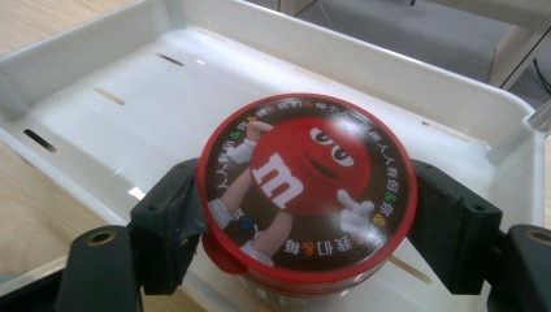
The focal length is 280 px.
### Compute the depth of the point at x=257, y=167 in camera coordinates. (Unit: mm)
84mm

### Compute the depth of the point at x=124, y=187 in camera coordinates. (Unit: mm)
172mm

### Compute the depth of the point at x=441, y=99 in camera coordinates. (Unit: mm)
206mm

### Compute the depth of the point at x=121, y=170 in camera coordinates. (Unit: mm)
179mm

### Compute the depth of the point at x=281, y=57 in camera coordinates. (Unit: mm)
257mm

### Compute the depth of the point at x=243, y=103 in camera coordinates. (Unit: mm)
220mm

